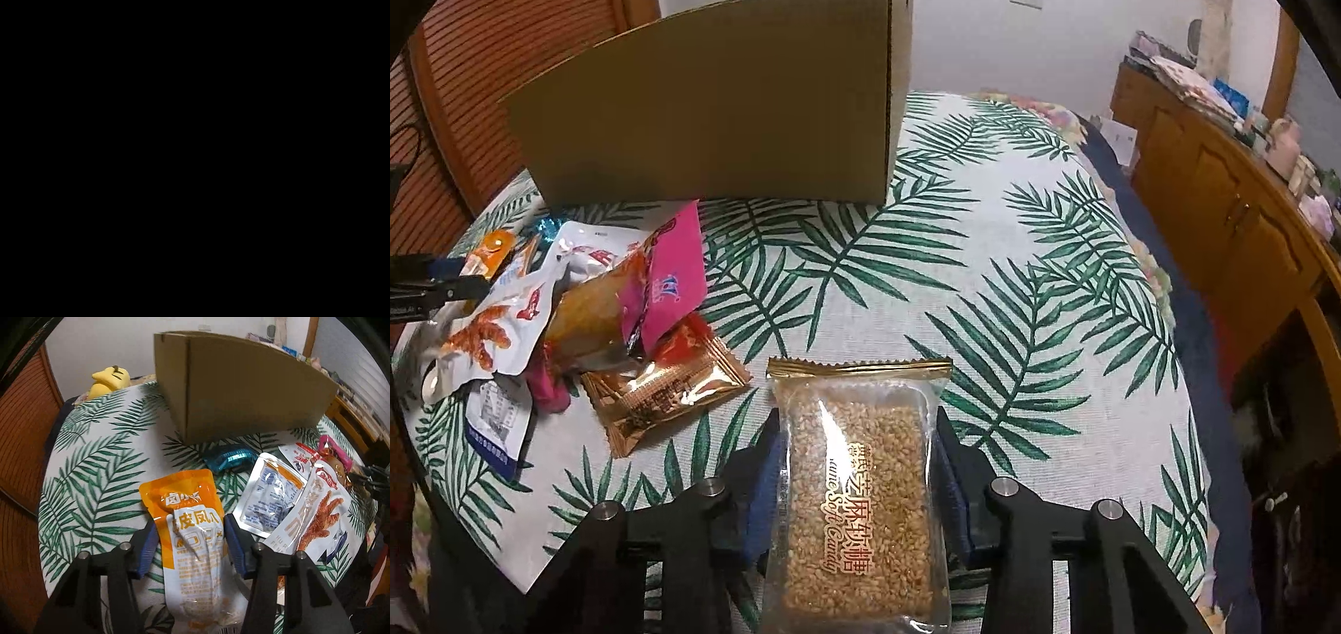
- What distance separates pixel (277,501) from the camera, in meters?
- Depth: 0.125 metres.
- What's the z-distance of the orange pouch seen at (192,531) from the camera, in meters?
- I'd say 0.103 metres.
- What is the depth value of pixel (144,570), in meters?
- Maybe 0.070 metres.
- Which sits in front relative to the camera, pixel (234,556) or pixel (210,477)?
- It looks like pixel (234,556) is nearer.
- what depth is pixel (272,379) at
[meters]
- It's roughly 0.116 metres from the lens.
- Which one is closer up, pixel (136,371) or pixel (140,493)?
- The closer one is pixel (140,493).
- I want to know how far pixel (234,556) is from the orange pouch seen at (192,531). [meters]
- Around 0.035 metres.
